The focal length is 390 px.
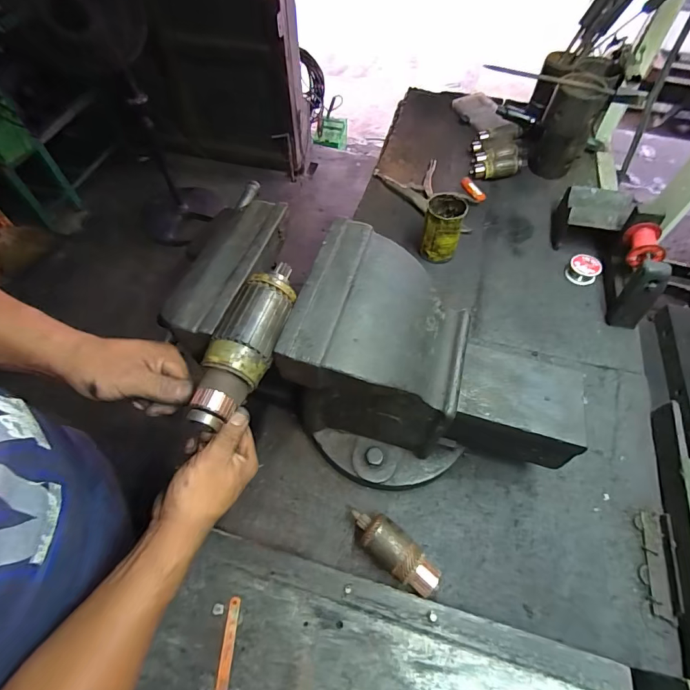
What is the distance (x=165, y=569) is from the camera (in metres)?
0.353

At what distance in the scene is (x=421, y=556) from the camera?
47.9 centimetres

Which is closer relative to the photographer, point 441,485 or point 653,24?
point 441,485

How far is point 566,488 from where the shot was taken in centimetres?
57.2

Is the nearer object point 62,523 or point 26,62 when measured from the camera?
point 62,523

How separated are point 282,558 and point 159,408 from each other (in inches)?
9.89

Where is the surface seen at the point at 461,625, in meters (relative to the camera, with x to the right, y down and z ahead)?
(0.133, 0.321, 0.461)

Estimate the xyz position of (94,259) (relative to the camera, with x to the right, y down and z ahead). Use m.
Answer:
(-1.179, -0.403, 1.857)

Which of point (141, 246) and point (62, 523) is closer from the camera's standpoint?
point (62, 523)

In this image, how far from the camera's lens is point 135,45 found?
1.338m

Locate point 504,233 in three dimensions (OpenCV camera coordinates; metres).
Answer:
(0.345, -0.241, 0.843)

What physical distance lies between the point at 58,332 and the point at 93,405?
87.9 centimetres

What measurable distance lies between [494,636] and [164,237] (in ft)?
6.677

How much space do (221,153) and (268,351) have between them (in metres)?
2.059

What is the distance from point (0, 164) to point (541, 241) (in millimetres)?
2060

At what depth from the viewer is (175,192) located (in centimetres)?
197.0

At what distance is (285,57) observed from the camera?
1.704m

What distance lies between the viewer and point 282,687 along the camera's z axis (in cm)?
42.8

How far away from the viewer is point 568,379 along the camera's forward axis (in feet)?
1.604

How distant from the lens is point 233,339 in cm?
34.5

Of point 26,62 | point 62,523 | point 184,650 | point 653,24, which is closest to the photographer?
point 62,523

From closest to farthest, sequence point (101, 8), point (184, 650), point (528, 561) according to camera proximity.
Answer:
point (184, 650) → point (528, 561) → point (101, 8)

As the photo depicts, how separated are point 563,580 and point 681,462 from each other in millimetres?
228
